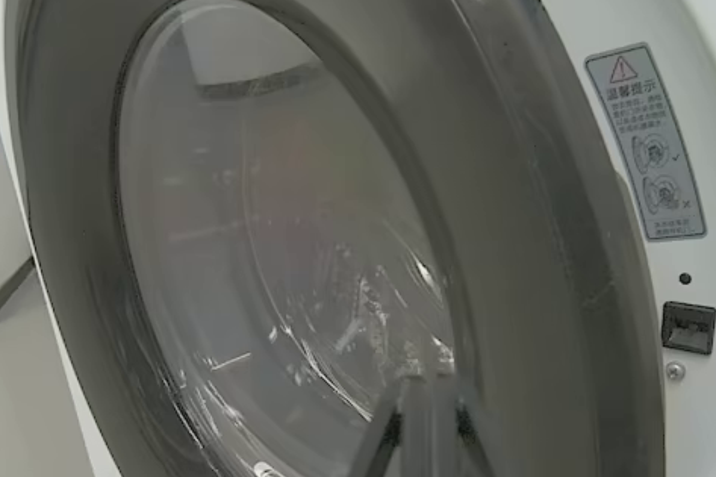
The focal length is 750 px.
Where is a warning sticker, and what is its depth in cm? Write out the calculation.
Position in the image: (648, 143)
Endpoints: (616, 51), (682, 238)
Span in pixels = √((682 − 616)² + (238 − 51)²) = 198 px
Real span ≈ 8.0 cm
Depth = focal length × real span / span in pixels = 750 × 8.0 / 198 = 30.3 cm
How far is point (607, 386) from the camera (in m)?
0.20
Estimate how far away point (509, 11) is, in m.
0.18
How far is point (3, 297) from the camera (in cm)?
186.1
